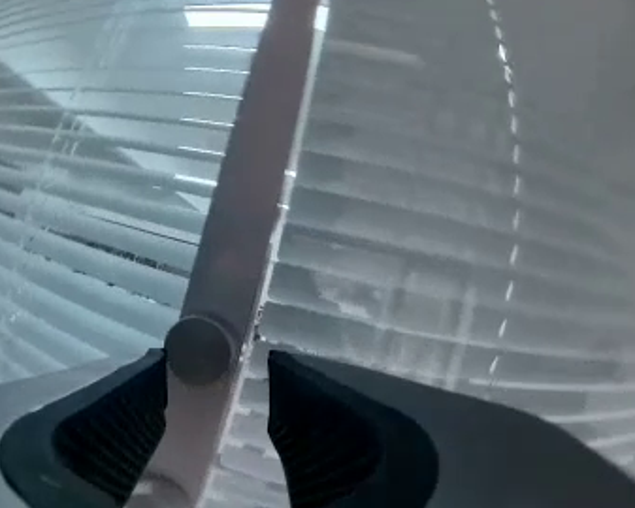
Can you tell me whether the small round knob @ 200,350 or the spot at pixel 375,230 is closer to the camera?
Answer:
small round knob @ 200,350
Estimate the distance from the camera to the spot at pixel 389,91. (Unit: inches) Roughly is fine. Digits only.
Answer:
6
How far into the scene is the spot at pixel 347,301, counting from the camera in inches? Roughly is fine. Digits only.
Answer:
6
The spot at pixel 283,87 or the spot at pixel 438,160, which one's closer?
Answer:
spot at pixel 283,87
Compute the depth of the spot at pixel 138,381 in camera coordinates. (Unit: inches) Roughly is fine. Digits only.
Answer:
3
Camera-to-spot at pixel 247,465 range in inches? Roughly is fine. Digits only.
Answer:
5
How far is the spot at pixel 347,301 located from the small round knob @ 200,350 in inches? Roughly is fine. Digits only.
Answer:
3
